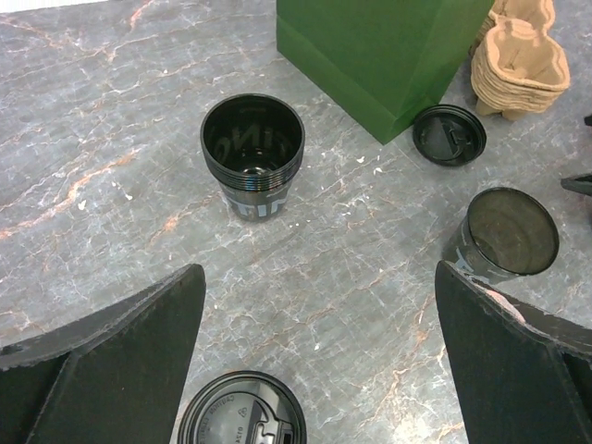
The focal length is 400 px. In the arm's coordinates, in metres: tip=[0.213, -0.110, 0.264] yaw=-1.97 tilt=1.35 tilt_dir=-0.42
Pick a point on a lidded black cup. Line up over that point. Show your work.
Lidded black cup: at (242, 413)
Spot straight below the gripper: (293, 365)
Gap right in the picture ≈ -0.040 m
Gap up in the picture ≈ -0.043 m
Picture right, in the arm's axes = (cos(yaw), sin(yaw)) = (cos(-1.97), sin(-1.97)) = (-0.389, -0.921)
Picture up, in the arm's axes = (-sin(yaw), cos(yaw)) = (0.921, -0.389)
Move = gap right * picture right + gap up * picture up = -0.040 * (-0.389, -0.921) + (-0.043) * (0.921, -0.389) = (-0.024, 0.054) m
Goal = tip + move = (0.213, -0.110) + (-0.024, 0.054) = (0.189, -0.056) m
Length of the move = sqrt((-0.024)^2 + 0.054^2) = 0.059 m
Already lined up (within 0.02 m)? 0.059 >= 0.02, so no
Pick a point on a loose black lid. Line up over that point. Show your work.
Loose black lid: at (450, 136)
Spot straight below the gripper: (293, 365)
Gap right in the picture ≈ 0.195 m
Gap up in the picture ≈ 0.281 m
Picture right, in the arm's axes = (cos(yaw), sin(yaw)) = (cos(-1.97), sin(-1.97)) = (-0.389, -0.921)
Picture up, in the arm's axes = (-sin(yaw), cos(yaw)) = (0.921, -0.389)
Move = gap right * picture right + gap up * picture up = 0.195 * (-0.389, -0.921) + 0.281 * (0.921, -0.389) = (0.183, -0.289) m
Goal = tip + move = (0.213, -0.110) + (0.183, -0.289) = (0.396, -0.399) m
Length of the move = sqrt(0.183^2 + (-0.289)^2) = 0.342 m
Already lined up (within 0.02 m)? 0.342 >= 0.02, so no
